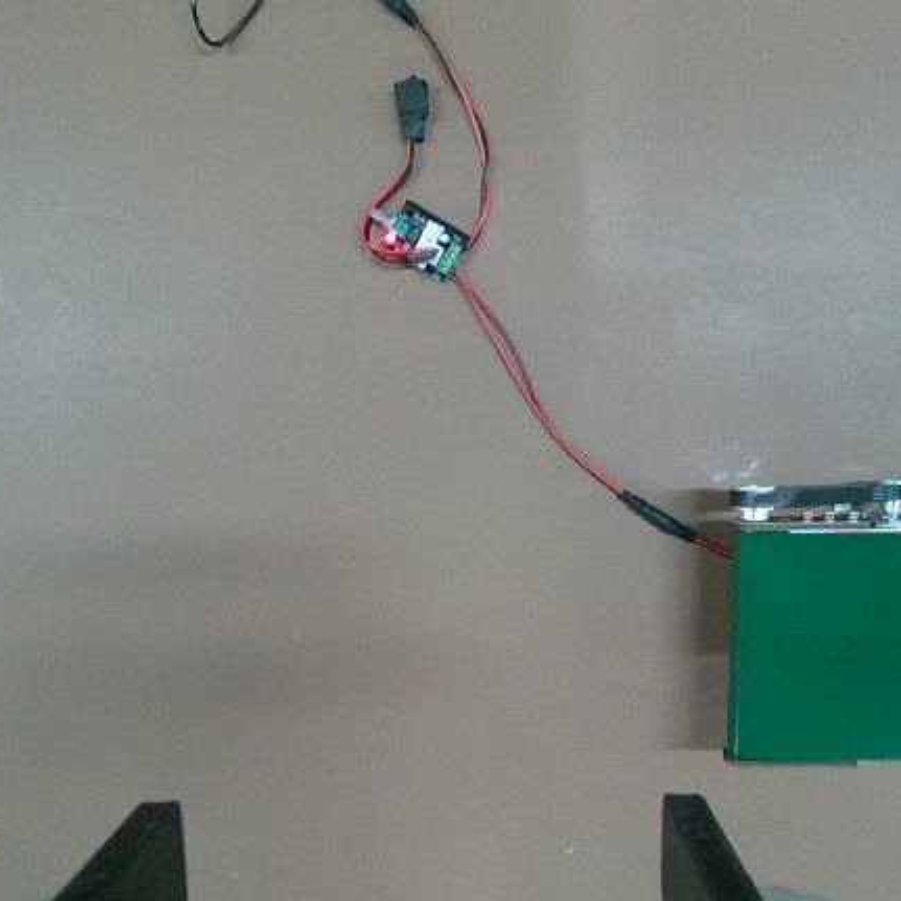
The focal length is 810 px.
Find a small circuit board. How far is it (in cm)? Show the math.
Pixel: (433, 241)
Edge pixels: (391, 220), (457, 261)
Apparent size = sqrt((457 - 391)^2 + (261 - 220)^2) = 78 px
True size ≈ 5.1 cm
Distance from the camera = focal length * true size / apparent size = 810 * 5.1 / 78 = 53.0 cm
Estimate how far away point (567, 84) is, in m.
0.529
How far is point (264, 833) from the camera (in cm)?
60.4
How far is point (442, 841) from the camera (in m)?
0.601
